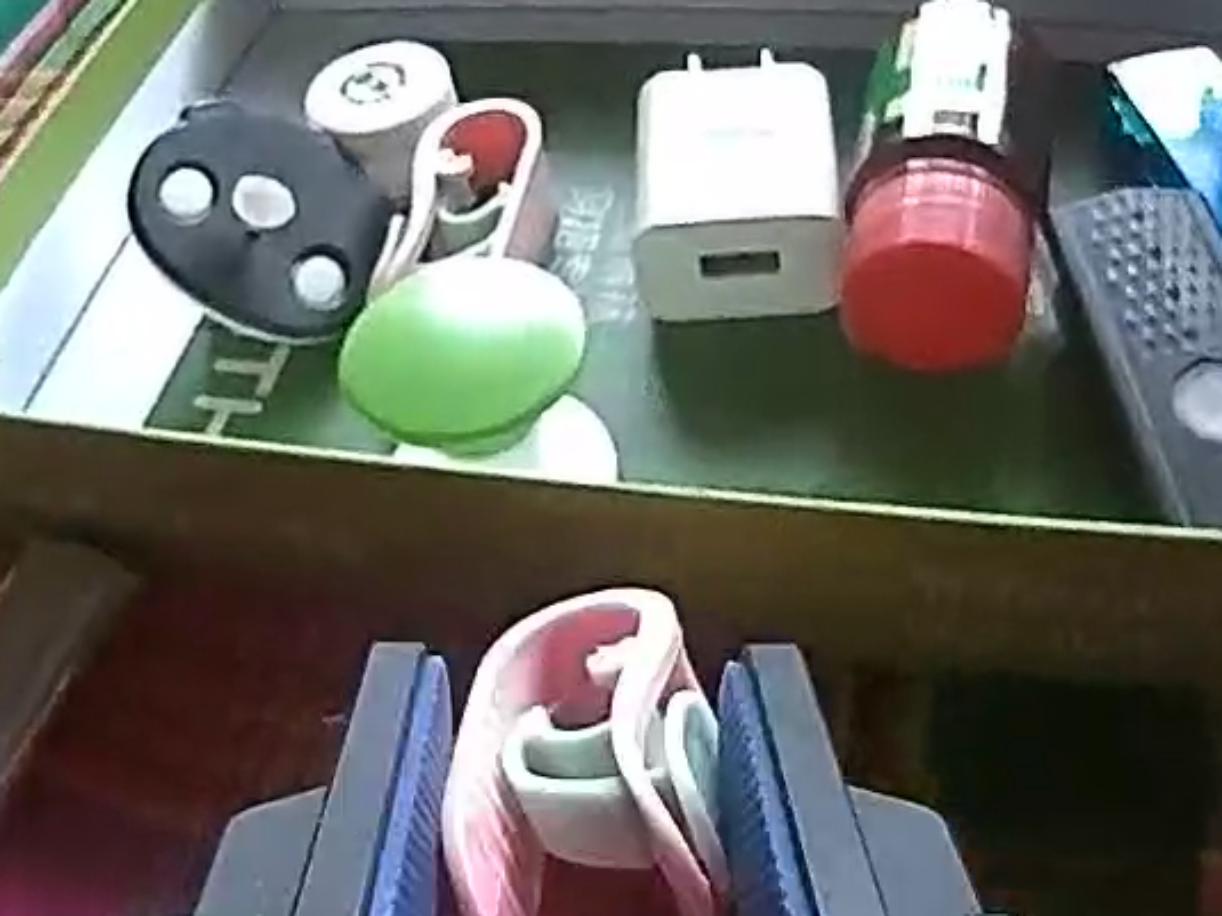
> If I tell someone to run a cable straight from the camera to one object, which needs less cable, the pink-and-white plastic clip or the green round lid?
The pink-and-white plastic clip
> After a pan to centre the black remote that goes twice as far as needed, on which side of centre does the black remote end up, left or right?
Left
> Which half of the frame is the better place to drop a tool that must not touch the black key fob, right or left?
Right
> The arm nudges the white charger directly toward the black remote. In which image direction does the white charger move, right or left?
Right
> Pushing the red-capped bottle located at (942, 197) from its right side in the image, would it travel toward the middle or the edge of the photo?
The middle
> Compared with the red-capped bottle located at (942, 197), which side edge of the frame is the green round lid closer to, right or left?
Left
